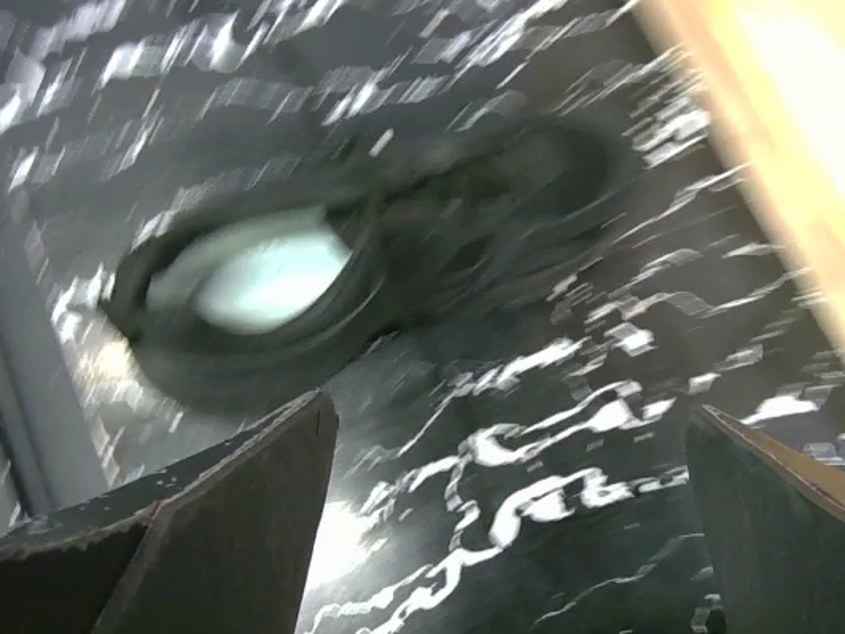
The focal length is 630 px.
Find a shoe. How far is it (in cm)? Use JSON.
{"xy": [244, 306], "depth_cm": 28.4}
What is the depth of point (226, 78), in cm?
36.3
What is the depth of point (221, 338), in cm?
24.0
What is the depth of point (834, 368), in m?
0.382
